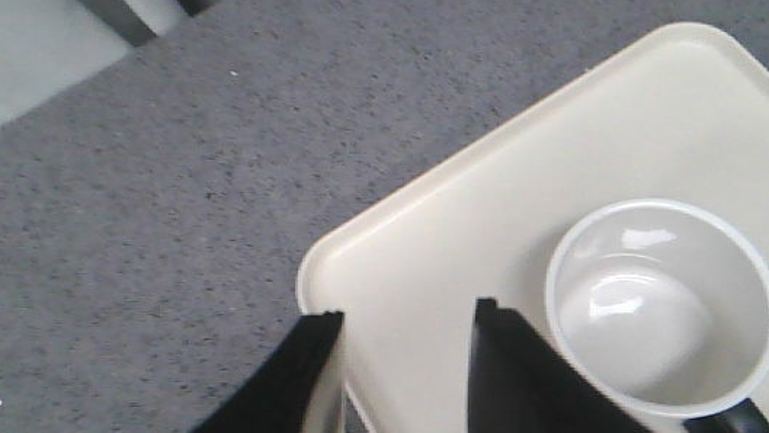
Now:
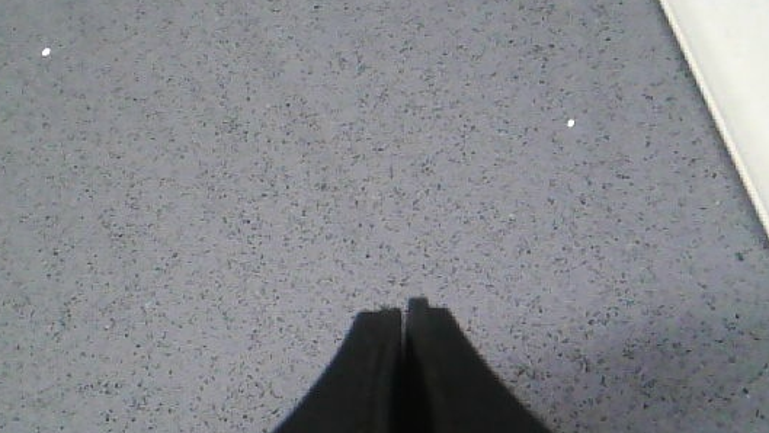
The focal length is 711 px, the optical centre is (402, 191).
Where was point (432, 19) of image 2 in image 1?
[91, 374]
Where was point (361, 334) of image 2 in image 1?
on the gripper
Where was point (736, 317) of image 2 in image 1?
out of view
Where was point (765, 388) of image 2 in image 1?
out of view
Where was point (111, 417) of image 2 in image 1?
out of view
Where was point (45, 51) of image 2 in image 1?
out of view
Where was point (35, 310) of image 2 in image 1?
out of view
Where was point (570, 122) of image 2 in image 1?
out of view
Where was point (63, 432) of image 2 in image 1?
out of view
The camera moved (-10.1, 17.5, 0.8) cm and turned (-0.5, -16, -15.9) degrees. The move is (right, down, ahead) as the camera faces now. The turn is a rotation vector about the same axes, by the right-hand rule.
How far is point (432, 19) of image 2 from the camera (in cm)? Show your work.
Match in image 1: (91, 374)
Lens distortion: small
Without the rotation = (91, 374) rotated by (0.5, 16, 15.9) degrees = (272, 294)
Parallax in y = 294 - 19 = 275 px
Pixels from centre = 294 - 191 = 103 px
Depth = (focal length × move down - pixels from centre × move ahead) / parallax = (711 × 17.5 - 103 × 0.8) / 275 = (12442.5 - 82.4) / 275 = 12360.1 / 275 = 44.9 cm
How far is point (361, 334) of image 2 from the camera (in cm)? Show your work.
Match in image 1: it moves with the camera, so can't triangulate
Depth ≈ 10.8 cm
